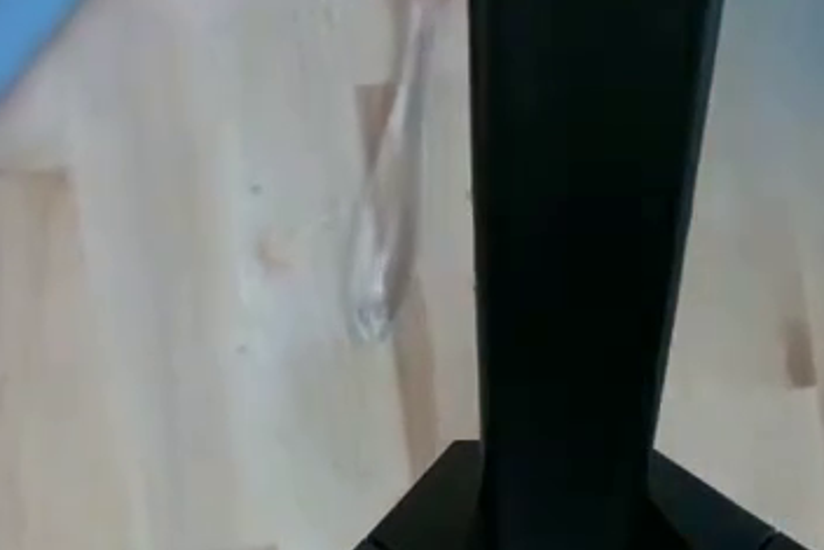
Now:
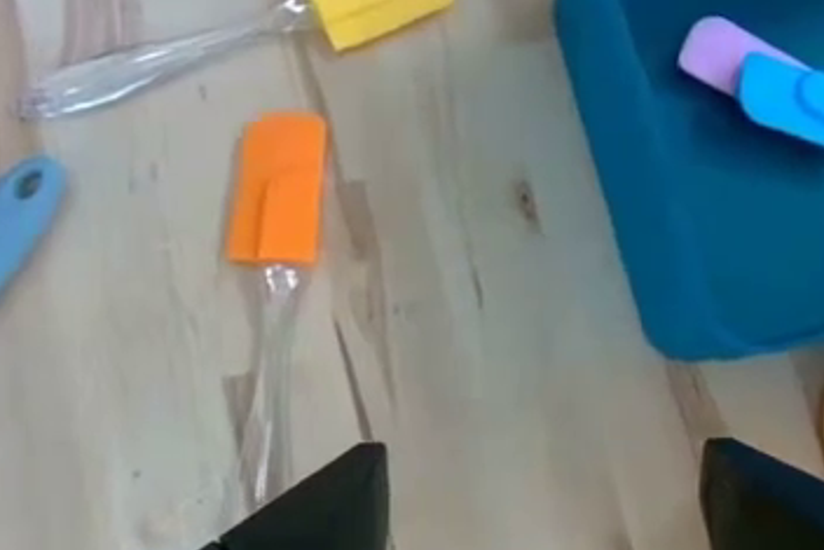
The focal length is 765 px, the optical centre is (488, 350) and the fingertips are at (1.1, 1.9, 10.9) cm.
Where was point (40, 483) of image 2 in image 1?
[154, 185]
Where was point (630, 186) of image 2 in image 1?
out of view
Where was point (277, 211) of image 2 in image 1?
out of view
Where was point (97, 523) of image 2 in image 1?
[214, 237]
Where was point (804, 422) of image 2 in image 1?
out of view
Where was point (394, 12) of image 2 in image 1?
out of view
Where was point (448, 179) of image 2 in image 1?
out of view
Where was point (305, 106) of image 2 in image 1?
out of view
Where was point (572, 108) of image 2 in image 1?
out of view
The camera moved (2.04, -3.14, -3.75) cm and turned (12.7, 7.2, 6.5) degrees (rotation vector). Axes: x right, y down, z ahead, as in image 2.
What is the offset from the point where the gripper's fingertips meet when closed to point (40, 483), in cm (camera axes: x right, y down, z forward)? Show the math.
Same point in image 1: (154, 185)
Lens distortion: small
Without the rotation = (154, 185) rotated by (-12.7, -7.2, -6.5) degrees = (32, 398)
Parallax in y = 398 - 483 = -85 px
Pixels from centre = 398 - 350 = 48 px
Depth = (focal length · move down - pixels from centre · move ahead) / parallax = (765 · (-3.14) - 48 · (-3.75)) / (-85) = (-2402.1 - (-180)) / (-85) = -2222.1 / (-85) = 26.1 cm
Right of the camera = (x - centre x) · depth / focal length = (40 - 488) · 26.1 / 765 = -15.3 cm
Down from the camera = (y - centre y) · depth / focal length = (483 - 350) · 26.1 / 765 = 4.5 cm
From the fingertips = (right, down, depth) - fingertips = (-15.3, 4.5, 26.1) - (1.1, 1.9, 10.9) = (-16.4, 2.6, 15.2) cm
Between the fingers? no
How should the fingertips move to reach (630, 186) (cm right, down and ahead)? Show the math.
Same point in image 1: out of view, so can't triangulate
Depth by eye ≈ 27.7 cm
Right of the camera = (x - centre x) · depth / focal length = (630 - 488) · 27.7 / 765 = 5.1 cm
Down from the camera = (y - centre y) · depth / focal length = (186 - 350) · 27.7 / 765 = -5.9 cm
From the fingertips = (right, down, depth) - fingertips = (5.1, -5.9, 27.7) - (1.1, 1.9, 10.9) = (4.0, -7.8, 16.8) cm
Between the fingers? no
